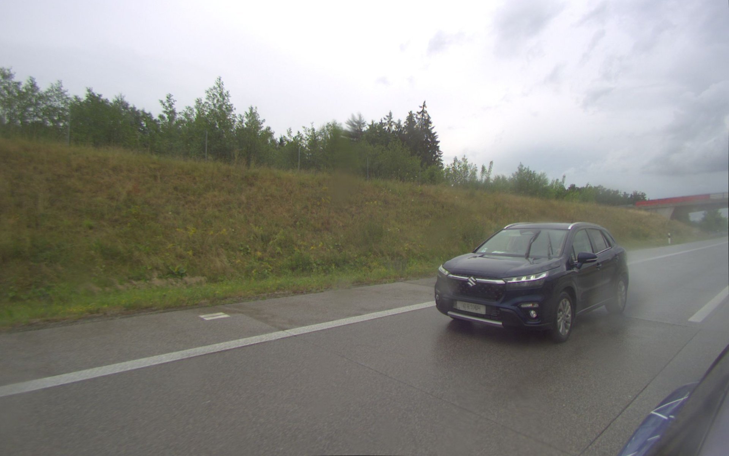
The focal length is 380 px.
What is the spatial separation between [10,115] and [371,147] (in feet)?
59.7

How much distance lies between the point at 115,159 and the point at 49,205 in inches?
139

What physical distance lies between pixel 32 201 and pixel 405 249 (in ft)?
42.5

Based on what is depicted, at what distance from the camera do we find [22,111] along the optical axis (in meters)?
14.7

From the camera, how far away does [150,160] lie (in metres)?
15.1

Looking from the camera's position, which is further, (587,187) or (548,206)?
(587,187)

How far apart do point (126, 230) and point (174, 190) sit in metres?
3.15

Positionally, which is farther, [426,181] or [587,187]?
[587,187]

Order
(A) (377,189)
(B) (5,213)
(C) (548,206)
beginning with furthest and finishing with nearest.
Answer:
(C) (548,206) > (A) (377,189) > (B) (5,213)

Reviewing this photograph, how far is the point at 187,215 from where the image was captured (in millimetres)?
13016

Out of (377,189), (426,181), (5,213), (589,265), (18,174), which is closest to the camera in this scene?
(589,265)

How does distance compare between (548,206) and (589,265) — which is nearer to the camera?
(589,265)

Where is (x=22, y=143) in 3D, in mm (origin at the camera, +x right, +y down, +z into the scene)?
(-11475, -2612, 12838)

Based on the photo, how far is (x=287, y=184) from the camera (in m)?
17.9

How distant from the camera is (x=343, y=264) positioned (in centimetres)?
1398

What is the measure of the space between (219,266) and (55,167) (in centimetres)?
662

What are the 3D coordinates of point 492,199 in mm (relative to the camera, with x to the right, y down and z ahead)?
(10695, -1867, 30341)

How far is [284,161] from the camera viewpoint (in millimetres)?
22354

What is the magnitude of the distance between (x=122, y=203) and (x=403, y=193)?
15.0 m

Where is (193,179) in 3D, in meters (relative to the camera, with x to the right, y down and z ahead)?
(-6.73, -1.72, 15.28)

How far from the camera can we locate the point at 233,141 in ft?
61.8

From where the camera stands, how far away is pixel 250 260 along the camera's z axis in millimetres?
12151

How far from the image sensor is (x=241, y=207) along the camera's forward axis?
14.8 meters
